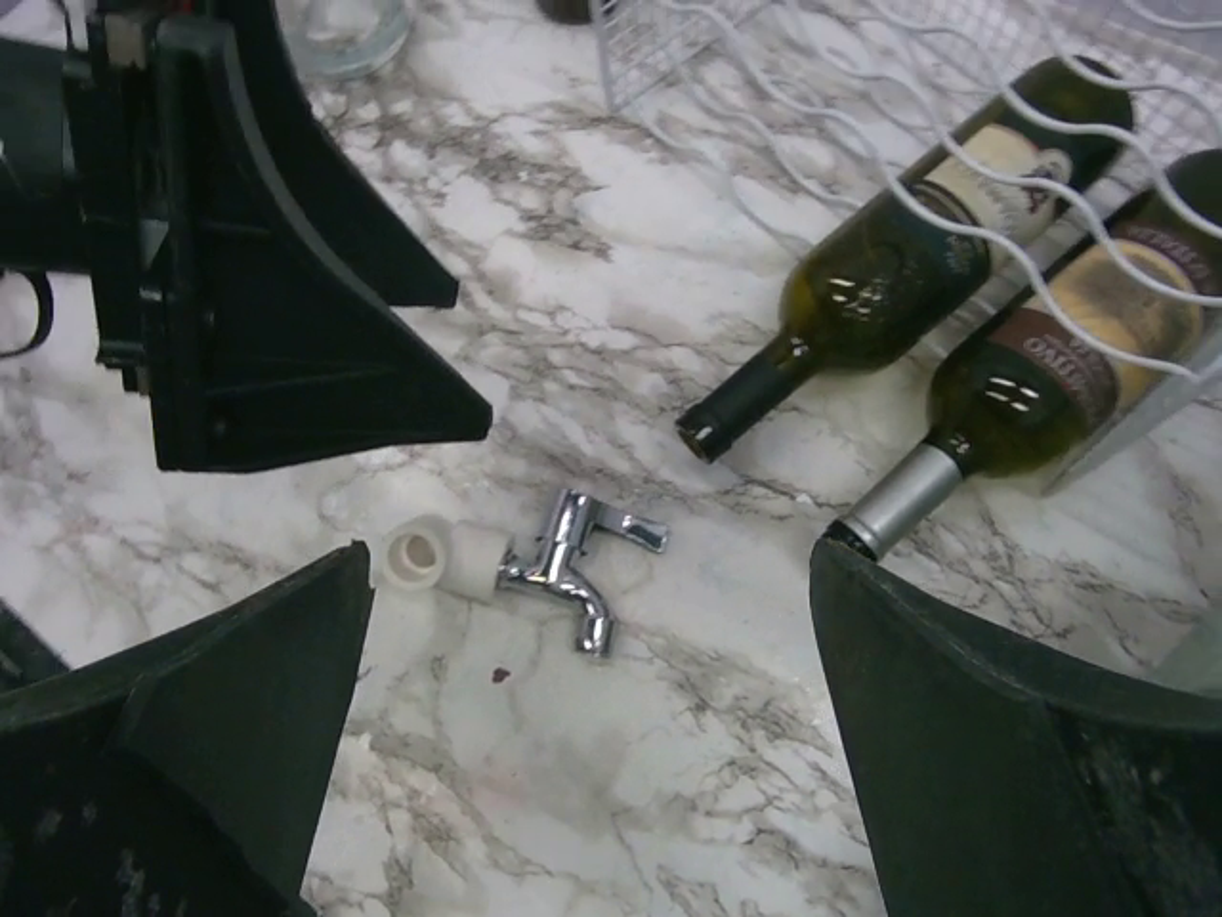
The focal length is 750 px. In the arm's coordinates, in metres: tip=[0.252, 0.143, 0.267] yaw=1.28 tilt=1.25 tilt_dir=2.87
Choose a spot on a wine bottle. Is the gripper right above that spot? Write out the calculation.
Wine bottle: pixel (888, 276)
Spot straight below the gripper: (645, 685)
Error right in the picture ≈ 0.129 m
Error up in the picture ≈ 0.185 m
Picture right, in the arm's axes = (cos(yaw), sin(yaw)) = (cos(1.28), sin(1.28)) = (0.287, 0.958)
Picture up, in the arm's axes = (-sin(yaw), cos(yaw)) = (-0.958, 0.287)
Move = error right × picture right + error up × picture up = 0.129 × (0.287, 0.958) + 0.185 × (-0.958, 0.287) = (-0.140, 0.177) m
New position = tip + move = (0.252, 0.143) + (-0.140, 0.177) = (0.112, 0.320) m
Length of the move = √((-0.140)² + 0.177²) = 0.226 m
Lined up (within 0.02 m)? 0.226 ≥ 0.02, so no
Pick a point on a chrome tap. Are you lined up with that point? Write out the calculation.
Chrome tap: pixel (548, 574)
Spot straight below the gripper: (645, 685)
Error right in the picture ≈ -0.047 m
Error up in the picture ≈ 0.054 m
Picture right, in the arm's axes = (cos(yaw), sin(yaw)) = (cos(1.28), sin(1.28)) = (0.287, 0.958)
Picture up, in the arm's axes = (-sin(yaw), cos(yaw)) = (-0.958, 0.287)
Move = error right × picture right + error up × picture up = -0.047 × (0.287, 0.958) + 0.054 × (-0.958, 0.287) = (-0.065, -0.030) m
New position = tip + move = (0.252, 0.143) + (-0.065, -0.030) = (0.187, 0.113) m
Length of the move = √((-0.065)² + (-0.030)²) = 0.072 m
Lined up (within 0.02 m)? 0.072 ≥ 0.02, so no
